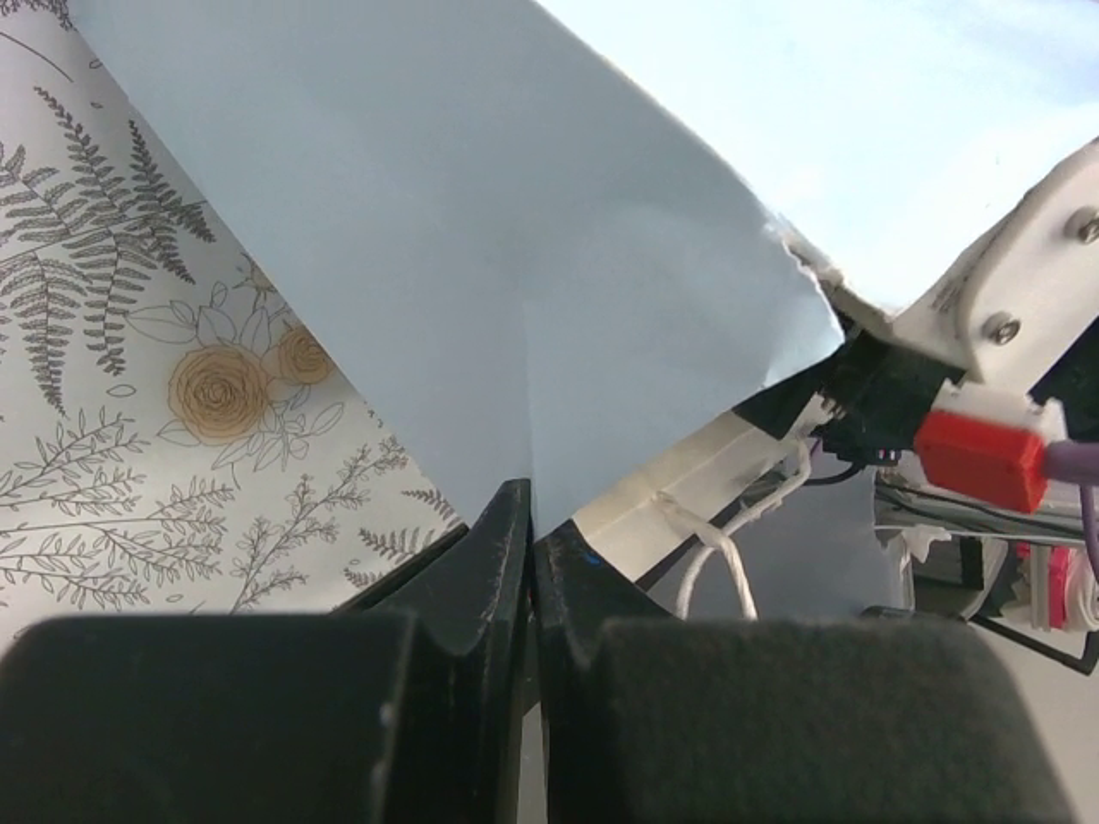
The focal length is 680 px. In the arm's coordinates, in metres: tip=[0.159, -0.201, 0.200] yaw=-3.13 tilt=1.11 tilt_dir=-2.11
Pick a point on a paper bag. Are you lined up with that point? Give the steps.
Paper bag: pixel (516, 258)
Spot straight below the gripper: (217, 459)
Gap right in the image ≈ -0.015 m, after correcting for the viewing angle (in raw pixels, the point is right of the landing spot)
Gap up in the image ≈ 0.049 m
Image right, in the arm's axes = (cos(yaw), sin(yaw)) = (cos(-3.13), sin(-3.13)) = (-1.000, -0.012)
Image up, in the arm's axes = (-sin(yaw), cos(yaw)) = (0.012, -1.000)
Move = gap right · image right + gap up · image up = -0.015 · (-1.000, -0.012) + 0.049 · (0.012, -1.000) = (0.016, -0.049) m
Target = tip + move = (0.159, -0.201) + (0.016, -0.049) = (0.175, -0.250) m
Distance to move = √(0.016² + (-0.049)²) = 0.052 m
Lined up (within 0.02 m)? 0.052 ≥ 0.02, so no
